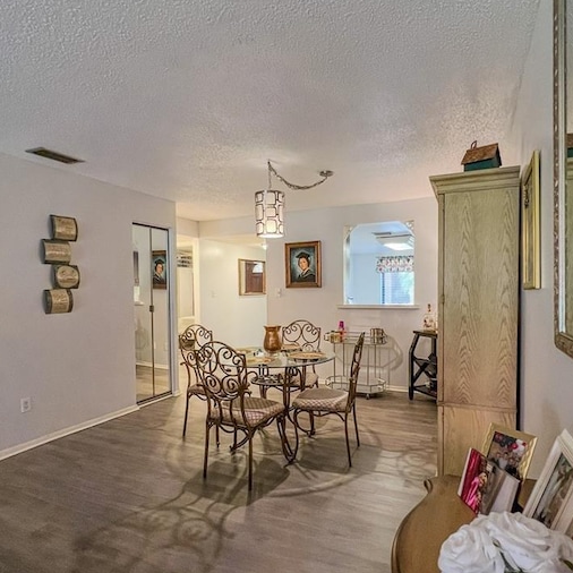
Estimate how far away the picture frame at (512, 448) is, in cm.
110.4
